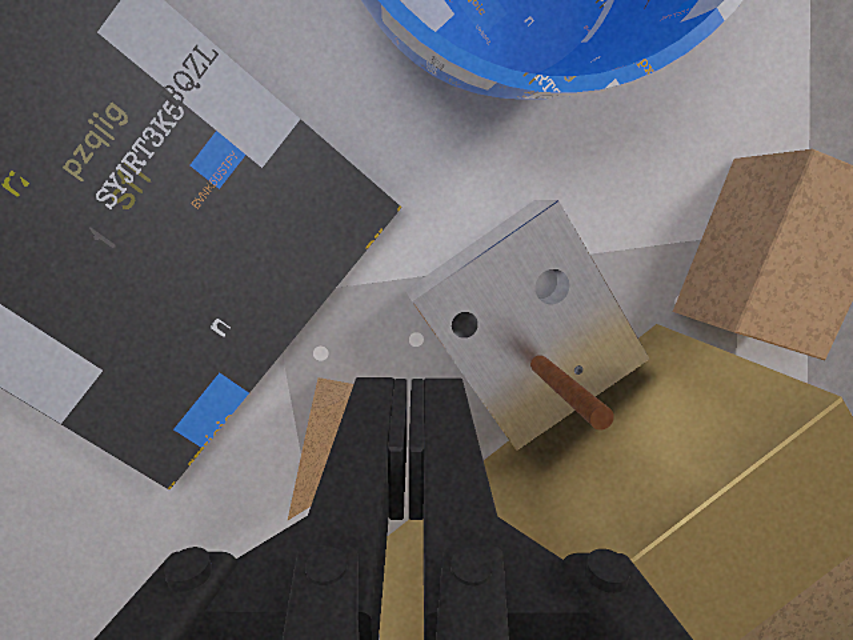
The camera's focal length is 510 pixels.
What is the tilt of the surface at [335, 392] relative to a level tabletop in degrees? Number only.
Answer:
90
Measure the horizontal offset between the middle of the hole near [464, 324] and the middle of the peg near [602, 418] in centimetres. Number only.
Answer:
3.8
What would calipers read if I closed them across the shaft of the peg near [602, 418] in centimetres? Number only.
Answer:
0.8
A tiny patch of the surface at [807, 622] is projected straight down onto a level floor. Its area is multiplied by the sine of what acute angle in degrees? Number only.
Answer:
90
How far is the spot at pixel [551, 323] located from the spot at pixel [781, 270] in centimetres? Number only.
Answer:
9.6
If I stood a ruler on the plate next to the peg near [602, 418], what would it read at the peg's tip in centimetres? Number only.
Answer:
5.8
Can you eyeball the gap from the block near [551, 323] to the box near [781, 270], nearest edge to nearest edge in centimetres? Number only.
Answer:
3.1
